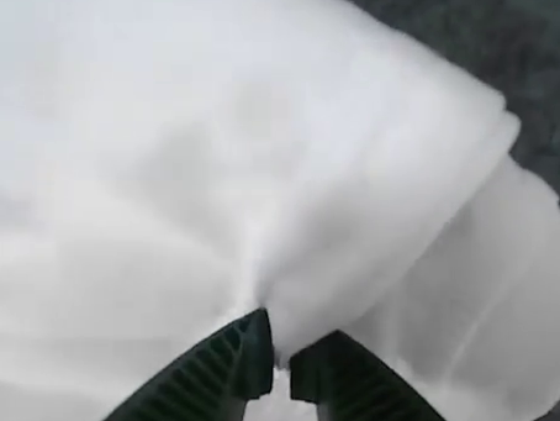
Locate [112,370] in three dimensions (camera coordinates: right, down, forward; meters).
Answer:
(-0.044, 0.042, 0.147)

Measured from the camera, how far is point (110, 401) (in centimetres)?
14.9

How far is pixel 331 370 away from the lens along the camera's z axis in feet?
0.360

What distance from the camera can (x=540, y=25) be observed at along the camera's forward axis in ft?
0.341

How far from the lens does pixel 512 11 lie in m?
0.104

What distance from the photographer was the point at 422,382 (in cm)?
13.3

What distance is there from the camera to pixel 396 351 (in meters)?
0.132

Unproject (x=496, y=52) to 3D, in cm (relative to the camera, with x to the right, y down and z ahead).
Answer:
(4.1, -3.0, 10.7)

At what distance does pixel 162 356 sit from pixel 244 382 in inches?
1.61

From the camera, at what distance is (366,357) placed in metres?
0.111

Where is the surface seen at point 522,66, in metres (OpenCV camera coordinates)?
(0.047, -0.028, 0.108)

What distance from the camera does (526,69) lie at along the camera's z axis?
0.108m

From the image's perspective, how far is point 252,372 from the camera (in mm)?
114
